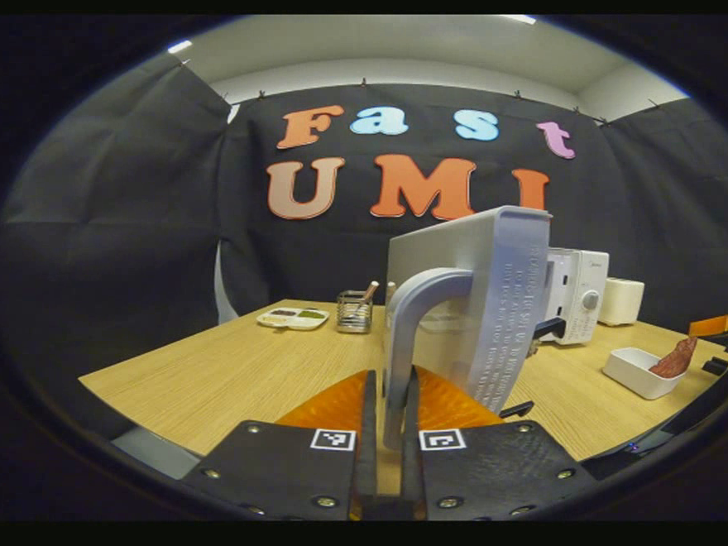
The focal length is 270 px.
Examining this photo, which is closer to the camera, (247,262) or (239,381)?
(239,381)

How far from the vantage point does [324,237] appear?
992 mm

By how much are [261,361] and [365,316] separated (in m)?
0.274

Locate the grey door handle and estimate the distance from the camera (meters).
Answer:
[406, 334], 0.118 meters

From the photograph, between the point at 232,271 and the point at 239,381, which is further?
the point at 232,271

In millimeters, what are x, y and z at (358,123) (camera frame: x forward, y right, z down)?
(933, -33, -699)

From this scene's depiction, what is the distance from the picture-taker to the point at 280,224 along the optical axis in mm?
1021

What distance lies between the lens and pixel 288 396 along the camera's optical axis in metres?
0.297

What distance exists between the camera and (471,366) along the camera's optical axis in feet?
0.380

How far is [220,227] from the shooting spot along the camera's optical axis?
103.5 centimetres

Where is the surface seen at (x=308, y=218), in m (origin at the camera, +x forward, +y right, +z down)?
(0.994, -0.216, -0.238)

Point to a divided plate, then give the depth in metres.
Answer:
[292, 318], 0.641 metres

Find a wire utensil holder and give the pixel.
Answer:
[354, 311]

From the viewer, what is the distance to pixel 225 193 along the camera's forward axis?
1.019 m

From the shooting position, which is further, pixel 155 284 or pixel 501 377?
pixel 155 284

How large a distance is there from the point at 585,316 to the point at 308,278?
3.039ft

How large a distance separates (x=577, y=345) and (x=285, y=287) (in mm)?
1022

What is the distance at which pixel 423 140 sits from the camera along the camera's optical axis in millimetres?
895

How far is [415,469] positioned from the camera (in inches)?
2.23

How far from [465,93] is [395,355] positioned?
1.262 meters
